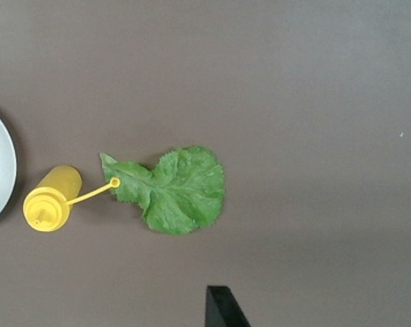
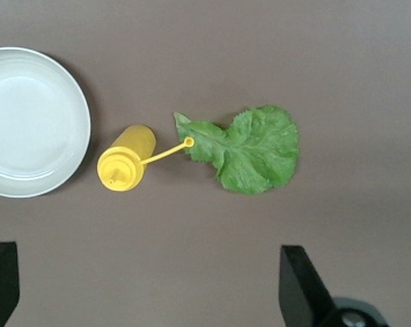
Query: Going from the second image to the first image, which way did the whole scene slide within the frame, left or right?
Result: left
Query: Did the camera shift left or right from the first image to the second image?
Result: left
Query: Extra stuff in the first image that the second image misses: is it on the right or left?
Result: right
